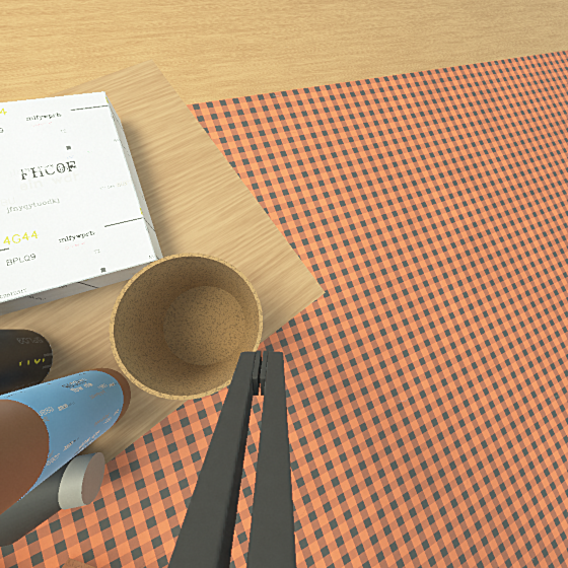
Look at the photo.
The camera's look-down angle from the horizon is 75 deg.
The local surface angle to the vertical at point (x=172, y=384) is 2 deg.
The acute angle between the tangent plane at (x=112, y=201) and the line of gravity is 90 deg.
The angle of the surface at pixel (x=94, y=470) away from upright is 0 deg.
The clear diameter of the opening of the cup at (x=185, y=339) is 8.6 cm.
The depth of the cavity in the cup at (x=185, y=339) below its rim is 7.8 cm.
